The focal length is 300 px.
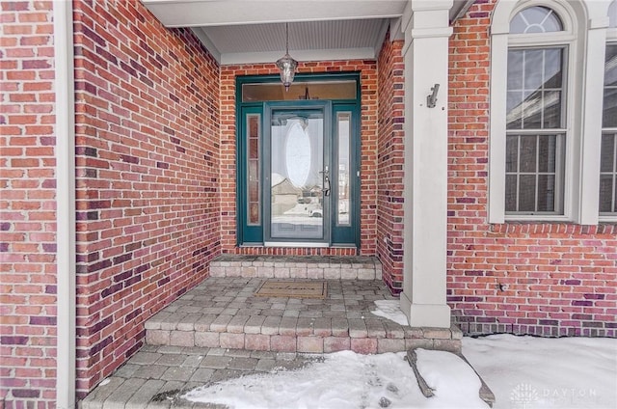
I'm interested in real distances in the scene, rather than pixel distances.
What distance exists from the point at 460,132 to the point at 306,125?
6.70 ft

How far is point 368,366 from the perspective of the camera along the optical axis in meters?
2.13

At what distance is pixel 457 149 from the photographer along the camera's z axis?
9.00ft

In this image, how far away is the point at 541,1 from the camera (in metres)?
2.65

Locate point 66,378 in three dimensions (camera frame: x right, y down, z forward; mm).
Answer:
(-1445, 1037, 1785)

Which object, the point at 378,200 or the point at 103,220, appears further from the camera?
the point at 378,200

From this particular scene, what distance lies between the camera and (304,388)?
189 cm

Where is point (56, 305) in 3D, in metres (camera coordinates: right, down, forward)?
(-1.53, 0.61, 1.82)

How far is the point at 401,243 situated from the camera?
9.61ft

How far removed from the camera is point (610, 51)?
271 centimetres

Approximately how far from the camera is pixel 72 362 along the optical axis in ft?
5.95

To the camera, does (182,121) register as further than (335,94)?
No

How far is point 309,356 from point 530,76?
124 inches

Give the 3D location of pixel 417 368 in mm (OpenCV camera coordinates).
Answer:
(738, 1108, 2020)

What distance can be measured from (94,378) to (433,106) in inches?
116

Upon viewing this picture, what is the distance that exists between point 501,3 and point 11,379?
181 inches

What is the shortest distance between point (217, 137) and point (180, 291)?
6.67 feet

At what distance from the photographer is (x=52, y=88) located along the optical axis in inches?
70.5

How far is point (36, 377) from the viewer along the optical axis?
184 cm

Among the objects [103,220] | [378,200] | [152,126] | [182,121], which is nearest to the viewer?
[103,220]

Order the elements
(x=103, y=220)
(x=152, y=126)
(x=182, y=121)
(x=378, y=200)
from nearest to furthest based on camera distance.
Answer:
(x=103, y=220), (x=152, y=126), (x=182, y=121), (x=378, y=200)

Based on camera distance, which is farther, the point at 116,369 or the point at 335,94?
the point at 335,94

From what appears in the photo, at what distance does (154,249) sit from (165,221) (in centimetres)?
29
